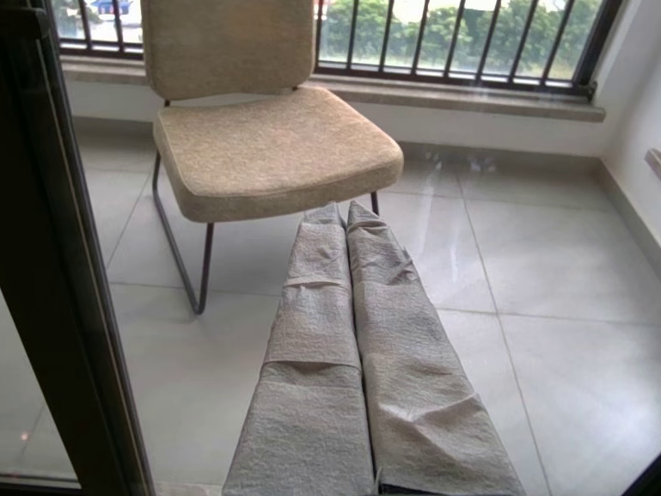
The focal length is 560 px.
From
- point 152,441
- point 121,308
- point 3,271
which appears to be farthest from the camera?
point 121,308

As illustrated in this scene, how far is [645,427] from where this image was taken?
1405 millimetres

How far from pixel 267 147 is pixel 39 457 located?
3.056 feet

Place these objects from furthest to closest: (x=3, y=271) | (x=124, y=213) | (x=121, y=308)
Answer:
(x=124, y=213) > (x=121, y=308) > (x=3, y=271)

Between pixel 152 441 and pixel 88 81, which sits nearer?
pixel 152 441

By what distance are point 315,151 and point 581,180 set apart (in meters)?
1.21

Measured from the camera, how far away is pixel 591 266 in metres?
1.84

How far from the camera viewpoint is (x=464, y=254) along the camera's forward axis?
6.029 feet

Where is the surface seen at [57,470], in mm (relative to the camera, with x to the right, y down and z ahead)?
(-592, 484, 1169)

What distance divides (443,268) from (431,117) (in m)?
0.68

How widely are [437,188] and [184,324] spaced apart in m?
1.06

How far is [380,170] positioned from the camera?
1.48 metres

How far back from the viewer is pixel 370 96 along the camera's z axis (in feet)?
6.95

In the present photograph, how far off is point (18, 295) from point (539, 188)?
6.288 feet

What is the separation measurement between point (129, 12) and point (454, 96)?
1.25 m

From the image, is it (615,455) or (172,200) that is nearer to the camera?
(615,455)

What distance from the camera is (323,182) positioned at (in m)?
1.42

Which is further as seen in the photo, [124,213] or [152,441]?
[124,213]

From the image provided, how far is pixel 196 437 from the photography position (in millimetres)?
1267

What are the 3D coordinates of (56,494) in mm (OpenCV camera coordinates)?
(-540, 487, 1061)

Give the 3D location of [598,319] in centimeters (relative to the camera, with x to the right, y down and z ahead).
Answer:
(77.7, 21.0, 167.2)

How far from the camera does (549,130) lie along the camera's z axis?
218.1cm

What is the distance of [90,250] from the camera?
62.7 centimetres
